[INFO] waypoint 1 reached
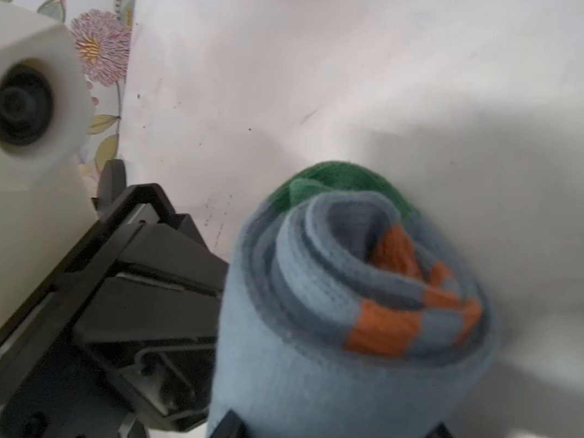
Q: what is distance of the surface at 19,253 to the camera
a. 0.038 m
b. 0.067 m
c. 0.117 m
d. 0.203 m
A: c
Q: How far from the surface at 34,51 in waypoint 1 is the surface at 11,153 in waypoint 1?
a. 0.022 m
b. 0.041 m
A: a
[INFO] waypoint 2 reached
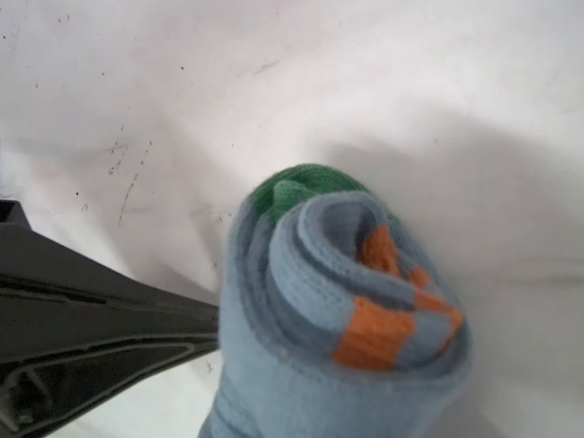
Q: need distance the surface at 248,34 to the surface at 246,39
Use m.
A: 0.002 m
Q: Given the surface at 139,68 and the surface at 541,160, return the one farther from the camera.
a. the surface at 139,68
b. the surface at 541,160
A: a
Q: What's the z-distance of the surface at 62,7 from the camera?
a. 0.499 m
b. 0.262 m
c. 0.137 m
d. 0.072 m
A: b
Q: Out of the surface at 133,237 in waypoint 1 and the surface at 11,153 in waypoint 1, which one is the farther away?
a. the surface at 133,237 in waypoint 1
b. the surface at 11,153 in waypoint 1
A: a
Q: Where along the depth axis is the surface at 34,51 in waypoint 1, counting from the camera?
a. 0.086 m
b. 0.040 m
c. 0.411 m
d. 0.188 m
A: a
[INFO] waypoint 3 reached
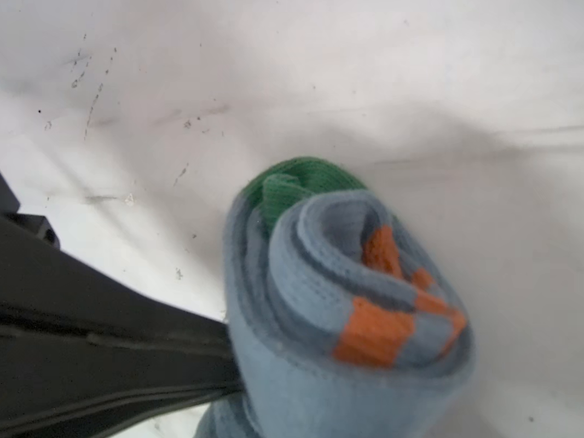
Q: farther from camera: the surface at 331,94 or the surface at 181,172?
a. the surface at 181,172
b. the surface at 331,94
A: a
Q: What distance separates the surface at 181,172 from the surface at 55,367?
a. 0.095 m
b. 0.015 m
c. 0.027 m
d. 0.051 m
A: a
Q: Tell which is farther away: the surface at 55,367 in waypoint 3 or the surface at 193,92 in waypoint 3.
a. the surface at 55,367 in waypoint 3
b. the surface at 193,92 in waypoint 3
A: b
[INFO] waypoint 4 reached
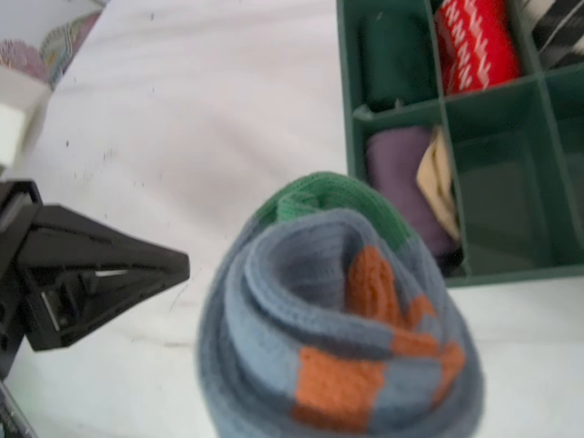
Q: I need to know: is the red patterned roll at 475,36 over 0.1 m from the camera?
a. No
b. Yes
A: b
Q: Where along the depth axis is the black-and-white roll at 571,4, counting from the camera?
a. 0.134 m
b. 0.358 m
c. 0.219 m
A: c
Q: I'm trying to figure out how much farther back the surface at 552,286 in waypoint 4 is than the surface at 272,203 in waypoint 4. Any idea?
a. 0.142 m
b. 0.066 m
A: a
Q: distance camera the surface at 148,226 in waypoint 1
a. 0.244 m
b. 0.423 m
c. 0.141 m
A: c
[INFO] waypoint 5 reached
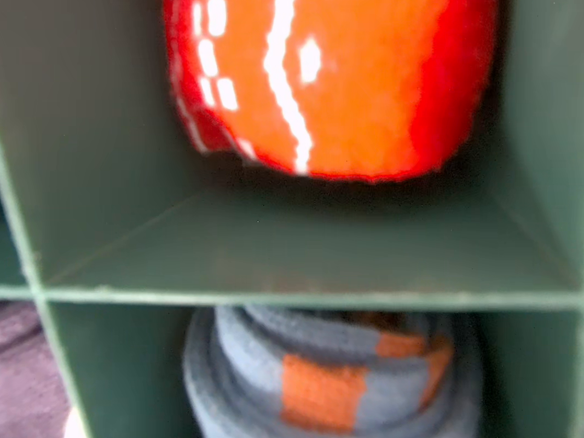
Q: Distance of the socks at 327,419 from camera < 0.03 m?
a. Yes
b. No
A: b
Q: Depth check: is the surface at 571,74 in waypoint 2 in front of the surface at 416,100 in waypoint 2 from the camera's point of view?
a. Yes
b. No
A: a
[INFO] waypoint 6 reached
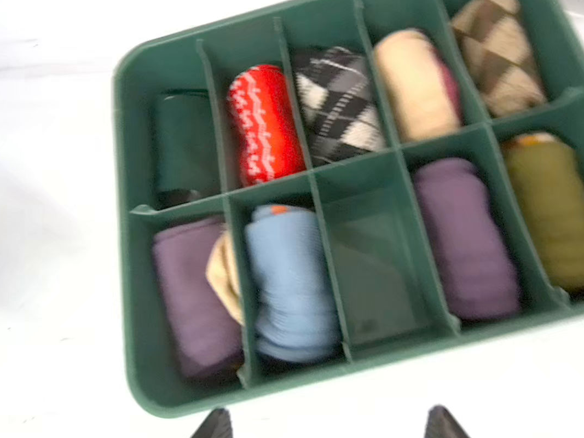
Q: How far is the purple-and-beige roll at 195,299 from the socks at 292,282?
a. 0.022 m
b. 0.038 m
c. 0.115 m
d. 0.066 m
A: d
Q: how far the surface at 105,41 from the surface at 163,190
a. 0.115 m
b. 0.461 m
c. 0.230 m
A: c
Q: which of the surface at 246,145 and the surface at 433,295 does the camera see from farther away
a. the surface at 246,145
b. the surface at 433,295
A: a
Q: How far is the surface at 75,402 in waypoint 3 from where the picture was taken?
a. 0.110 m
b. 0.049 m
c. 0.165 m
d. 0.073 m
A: d
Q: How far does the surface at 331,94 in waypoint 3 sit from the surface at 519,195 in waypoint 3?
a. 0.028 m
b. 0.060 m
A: b
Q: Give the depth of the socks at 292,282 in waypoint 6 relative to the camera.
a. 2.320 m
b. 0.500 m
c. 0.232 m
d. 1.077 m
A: c
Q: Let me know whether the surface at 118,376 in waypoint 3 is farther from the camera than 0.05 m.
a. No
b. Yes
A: b
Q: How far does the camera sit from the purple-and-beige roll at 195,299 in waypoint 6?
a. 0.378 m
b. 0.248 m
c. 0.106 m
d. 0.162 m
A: b
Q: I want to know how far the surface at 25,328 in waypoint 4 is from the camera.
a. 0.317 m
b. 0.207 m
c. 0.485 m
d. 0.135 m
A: b
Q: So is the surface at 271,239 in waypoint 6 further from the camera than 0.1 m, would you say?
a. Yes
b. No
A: a
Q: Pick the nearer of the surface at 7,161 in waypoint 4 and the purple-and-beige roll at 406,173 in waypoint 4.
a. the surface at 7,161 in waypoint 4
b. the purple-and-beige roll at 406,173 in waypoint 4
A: a
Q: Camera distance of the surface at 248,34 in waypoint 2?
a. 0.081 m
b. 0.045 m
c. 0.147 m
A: c
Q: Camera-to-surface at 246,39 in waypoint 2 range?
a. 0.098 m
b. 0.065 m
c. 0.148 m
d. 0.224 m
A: c
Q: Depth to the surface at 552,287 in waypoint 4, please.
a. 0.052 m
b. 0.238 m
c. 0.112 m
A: b
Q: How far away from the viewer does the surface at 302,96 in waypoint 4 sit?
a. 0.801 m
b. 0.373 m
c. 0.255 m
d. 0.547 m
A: b
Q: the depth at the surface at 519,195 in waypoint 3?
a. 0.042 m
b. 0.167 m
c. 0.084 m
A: c
